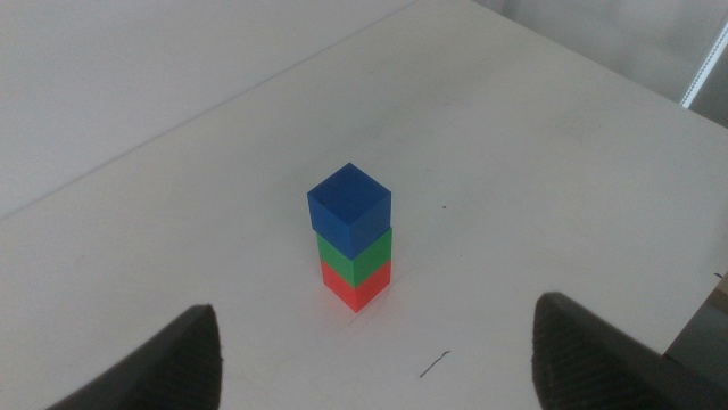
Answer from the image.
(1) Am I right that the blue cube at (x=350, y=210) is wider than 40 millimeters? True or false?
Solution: True.
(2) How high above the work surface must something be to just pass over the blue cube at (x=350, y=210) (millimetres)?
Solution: 154
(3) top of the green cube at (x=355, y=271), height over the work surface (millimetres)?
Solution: 96
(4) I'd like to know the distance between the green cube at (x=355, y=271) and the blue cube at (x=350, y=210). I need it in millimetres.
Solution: 73
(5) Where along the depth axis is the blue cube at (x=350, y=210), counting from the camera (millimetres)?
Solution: 427
